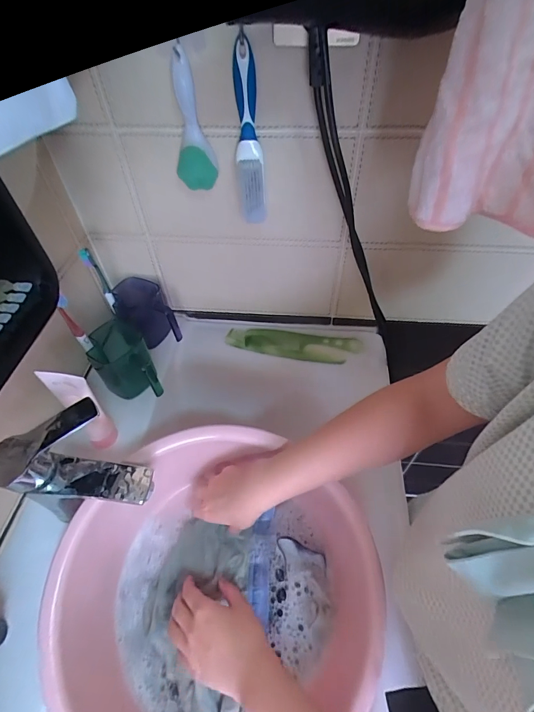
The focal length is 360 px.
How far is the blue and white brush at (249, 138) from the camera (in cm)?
43.7
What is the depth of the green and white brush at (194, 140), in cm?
42.1
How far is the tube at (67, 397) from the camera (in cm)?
47.5
